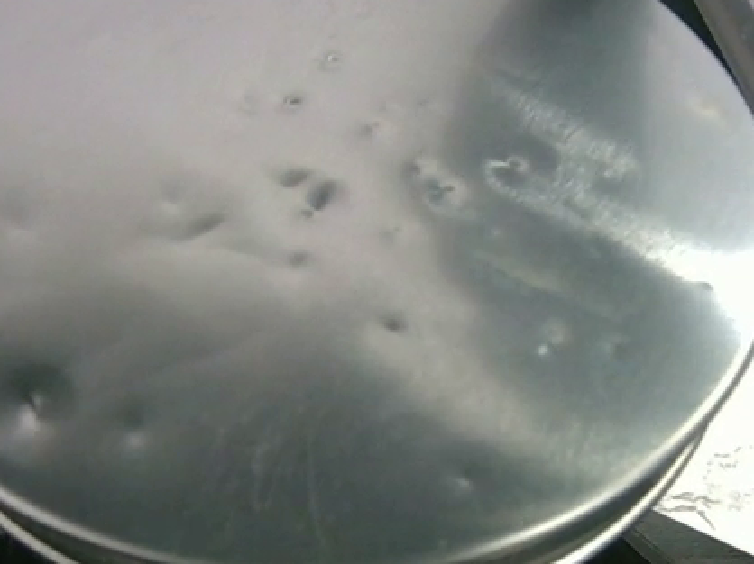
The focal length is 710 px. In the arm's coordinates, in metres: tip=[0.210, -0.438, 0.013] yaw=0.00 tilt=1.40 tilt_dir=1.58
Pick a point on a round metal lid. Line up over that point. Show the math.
Round metal lid: pixel (327, 263)
Where the gripper would land: (323, 467)
Error right in the image ≈ 0.004 m
Error up in the image ≈ -0.020 m (measured in the arm's xy plane; from this camera angle, the point appears above the landing spot)
Image right, in the arm's axes = (cos(yaw), sin(yaw)) = (cos(0.00), sin(0.00)) = (1.000, 0.000)
Image up, in the arm's axes = (-sin(yaw), cos(yaw)) = (0.000, 1.000)
Move = error right · image right + error up · image up = 0.004 · (1.000, 0.000) + (-0.020) · (0.000, 1.000) = (0.004, -0.020) m
Target = tip + move = (0.210, -0.438) + (0.004, -0.020) = (0.214, -0.458) m
Length of the move = √(0.004² + (-0.020)²) = 0.02040 m
Lined up before moving (within 0.02 m)? 0.02040 ≥ 0.02, so no
